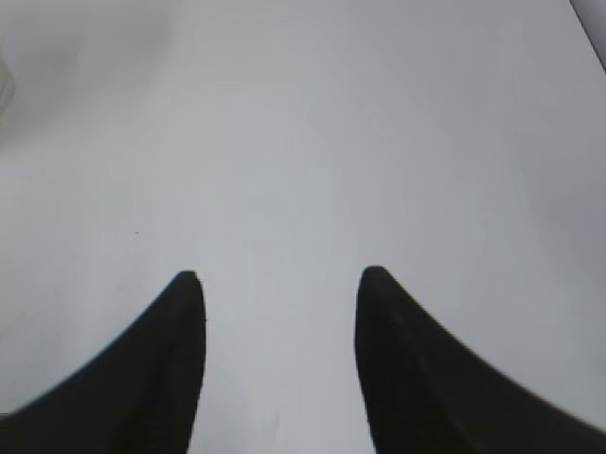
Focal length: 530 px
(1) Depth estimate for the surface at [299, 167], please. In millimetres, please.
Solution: Estimated at 421 millimetres.
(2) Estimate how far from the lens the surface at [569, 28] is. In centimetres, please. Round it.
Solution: About 53 centimetres.
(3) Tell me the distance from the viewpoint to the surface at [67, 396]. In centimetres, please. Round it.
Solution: It's 7 centimetres away.
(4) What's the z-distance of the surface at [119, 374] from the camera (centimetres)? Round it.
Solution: Maybe 8 centimetres.
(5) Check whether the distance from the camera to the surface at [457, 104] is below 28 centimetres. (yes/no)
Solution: No.
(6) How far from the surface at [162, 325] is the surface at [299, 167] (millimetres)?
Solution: 336 millimetres
